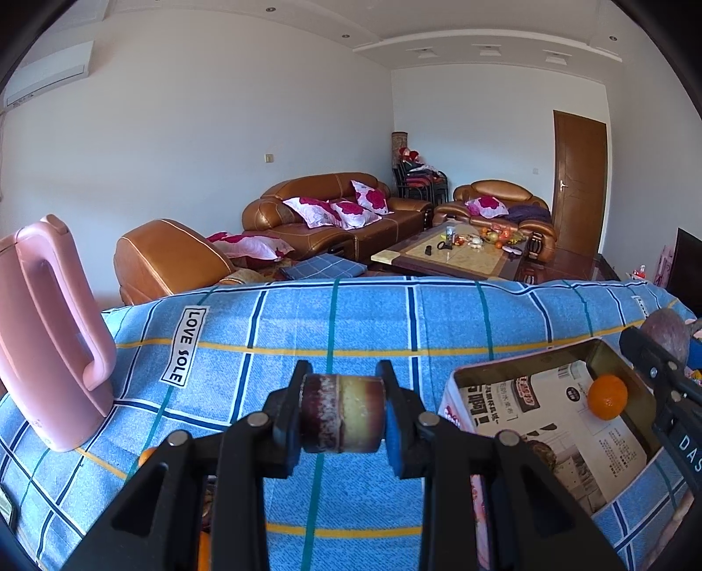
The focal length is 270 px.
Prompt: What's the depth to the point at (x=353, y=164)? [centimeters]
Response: 325.2

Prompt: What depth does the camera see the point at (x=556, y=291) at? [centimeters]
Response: 25.5

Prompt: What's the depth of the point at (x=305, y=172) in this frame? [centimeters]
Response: 272.2

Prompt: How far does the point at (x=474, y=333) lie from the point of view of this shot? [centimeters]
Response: 24.2

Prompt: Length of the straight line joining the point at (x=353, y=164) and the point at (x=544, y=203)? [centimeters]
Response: 266.3

